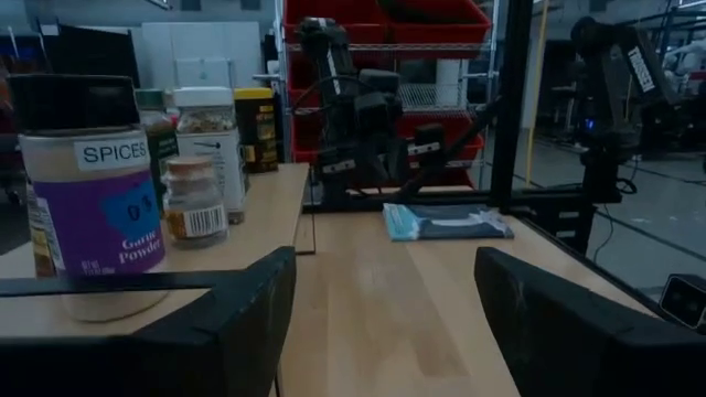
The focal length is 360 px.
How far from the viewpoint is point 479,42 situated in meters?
1.84

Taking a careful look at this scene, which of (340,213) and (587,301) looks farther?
(340,213)

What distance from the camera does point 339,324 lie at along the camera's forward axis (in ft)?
1.31

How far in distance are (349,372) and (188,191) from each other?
8.49 inches

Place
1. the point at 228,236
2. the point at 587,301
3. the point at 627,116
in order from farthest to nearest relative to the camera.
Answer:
1. the point at 627,116
2. the point at 228,236
3. the point at 587,301

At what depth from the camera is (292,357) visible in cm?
34.7

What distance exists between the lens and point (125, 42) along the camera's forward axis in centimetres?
421.9

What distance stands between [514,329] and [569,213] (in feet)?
2.75

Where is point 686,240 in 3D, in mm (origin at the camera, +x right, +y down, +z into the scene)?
(2419, 286, 2585)

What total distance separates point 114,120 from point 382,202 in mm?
636

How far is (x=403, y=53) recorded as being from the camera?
6.268 feet

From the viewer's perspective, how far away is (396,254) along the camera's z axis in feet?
1.86

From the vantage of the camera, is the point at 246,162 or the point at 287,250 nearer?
the point at 287,250

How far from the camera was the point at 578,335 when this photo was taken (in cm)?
6.5

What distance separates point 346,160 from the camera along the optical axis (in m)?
0.52

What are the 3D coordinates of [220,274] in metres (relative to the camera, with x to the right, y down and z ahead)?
(-0.057, 0.030, 0.150)

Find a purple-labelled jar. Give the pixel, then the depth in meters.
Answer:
(95, 210), 0.153 meters

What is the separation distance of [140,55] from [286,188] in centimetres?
534.1
